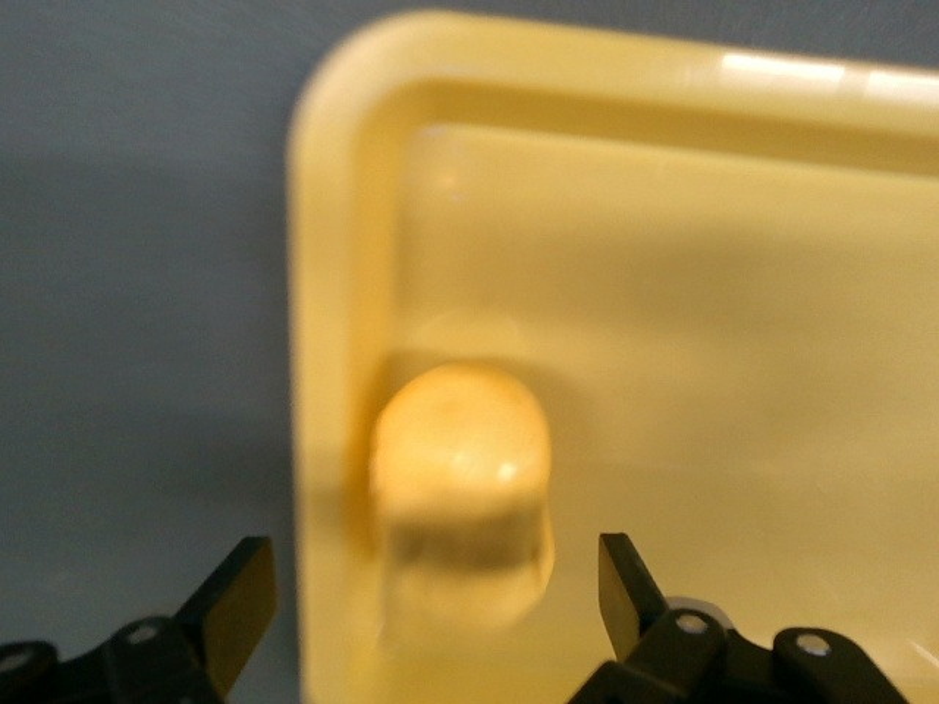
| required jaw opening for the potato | 5.4 centimetres |
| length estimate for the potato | 8.8 centimetres |
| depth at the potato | 16.3 centimetres |
